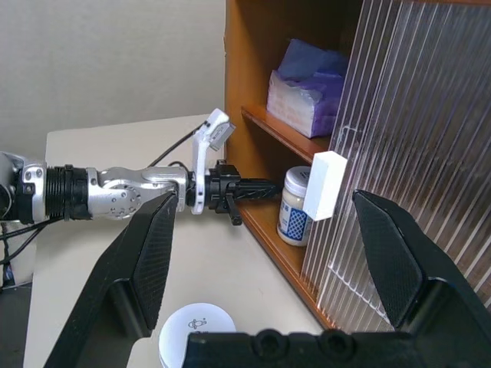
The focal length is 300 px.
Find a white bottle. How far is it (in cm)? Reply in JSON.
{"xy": [294, 224], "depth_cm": 34.6}
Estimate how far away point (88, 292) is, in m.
0.064
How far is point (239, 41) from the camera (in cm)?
34.5
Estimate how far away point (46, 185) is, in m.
0.297
